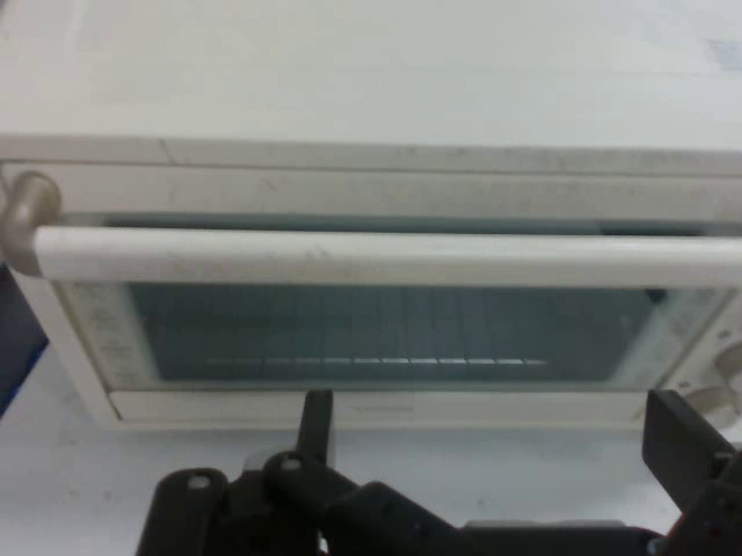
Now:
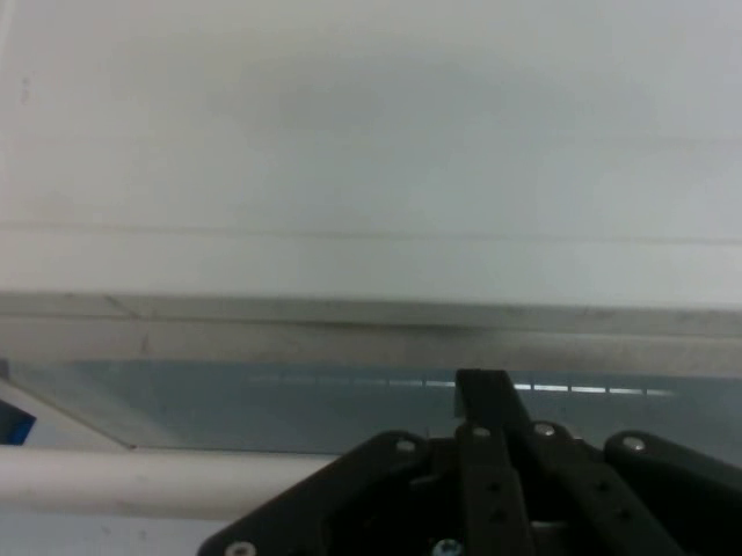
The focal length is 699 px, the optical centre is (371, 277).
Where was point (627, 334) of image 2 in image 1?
[487, 172]
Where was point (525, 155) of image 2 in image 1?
[420, 75]
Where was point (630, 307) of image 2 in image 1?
[485, 145]
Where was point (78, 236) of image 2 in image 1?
[137, 110]
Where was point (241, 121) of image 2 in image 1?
[240, 56]
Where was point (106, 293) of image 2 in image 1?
[158, 138]
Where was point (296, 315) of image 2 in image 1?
[280, 159]
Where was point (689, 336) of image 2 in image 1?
[523, 173]
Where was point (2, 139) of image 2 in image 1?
[81, 62]
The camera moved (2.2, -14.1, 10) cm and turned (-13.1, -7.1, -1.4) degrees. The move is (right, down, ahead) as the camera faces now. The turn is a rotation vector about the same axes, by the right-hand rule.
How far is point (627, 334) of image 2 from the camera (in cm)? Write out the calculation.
Match in image 1: (487, 172)
Lens distortion: small
Without the rotation = (487, 172) rotated by (13.1, 7.1, 1.4) degrees = (594, -2)
Parallax in y = -2 - 334 = -336 px
Pixels from centre = -2 - 277 = -279 px
Depth = (focal length * move down - pixels from centre * move ahead) / parallax = (699 * (-14.1) - (-279) * 10) / (-336) = (-9855.9 - (-2790)) / (-336) = -7065.9 / (-336) = 21.0 cm
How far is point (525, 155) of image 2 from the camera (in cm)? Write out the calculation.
Match in image 1: (420, 75)
Lens distortion: small
Without the rotation = (420, 75) rotated by (13.1, 7.1, 1.4) degrees = (526, -117)
Parallax in y = -117 - 155 = -272 px
Pixels from centre = -117 - 277 = -394 px
Depth = (focal length * move down - pixels from centre * move ahead) / parallax = (699 * (-14.1) - (-394) * 10) / (-272) = (-9855.9 - (-3940)) / (-272) = -5915.9 / (-272) = 21.7 cm
